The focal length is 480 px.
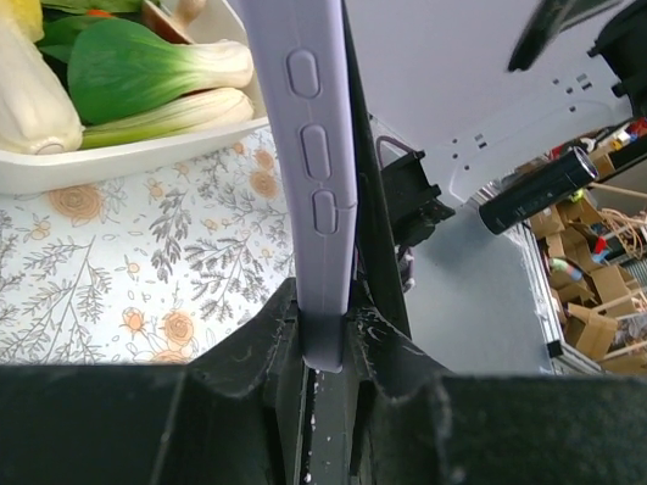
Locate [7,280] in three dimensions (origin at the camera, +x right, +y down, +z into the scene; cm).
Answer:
(-22.7, 2.7, 34.1)

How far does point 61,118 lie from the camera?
326mm

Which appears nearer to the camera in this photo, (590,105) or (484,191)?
(590,105)

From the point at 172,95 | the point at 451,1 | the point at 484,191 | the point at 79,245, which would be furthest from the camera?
the point at 484,191

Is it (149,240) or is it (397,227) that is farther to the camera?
(397,227)

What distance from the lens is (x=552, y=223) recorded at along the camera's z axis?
3.223 m

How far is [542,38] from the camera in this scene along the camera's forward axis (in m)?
0.108

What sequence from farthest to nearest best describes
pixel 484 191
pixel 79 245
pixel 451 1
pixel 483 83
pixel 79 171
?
pixel 484 191
pixel 483 83
pixel 451 1
pixel 79 245
pixel 79 171

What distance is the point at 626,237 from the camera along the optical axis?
3.805 m

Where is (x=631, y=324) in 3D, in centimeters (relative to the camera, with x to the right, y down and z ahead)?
(196.3, 52.3, 299.7)

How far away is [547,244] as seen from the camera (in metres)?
3.262

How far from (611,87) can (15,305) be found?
511 mm

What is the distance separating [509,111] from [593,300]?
10.480ft

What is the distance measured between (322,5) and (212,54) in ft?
1.592

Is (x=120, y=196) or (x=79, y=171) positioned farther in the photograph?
(x=120, y=196)

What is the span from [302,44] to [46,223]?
0.386m

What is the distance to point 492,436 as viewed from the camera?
3.1cm

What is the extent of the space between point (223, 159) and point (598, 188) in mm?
4461

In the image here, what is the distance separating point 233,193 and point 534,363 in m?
0.580

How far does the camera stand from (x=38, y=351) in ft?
1.092

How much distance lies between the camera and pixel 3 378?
0.112 feet

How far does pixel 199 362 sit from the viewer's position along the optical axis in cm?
8.4

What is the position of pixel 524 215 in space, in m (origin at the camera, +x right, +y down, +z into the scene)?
(0.378, -0.052, 0.887)
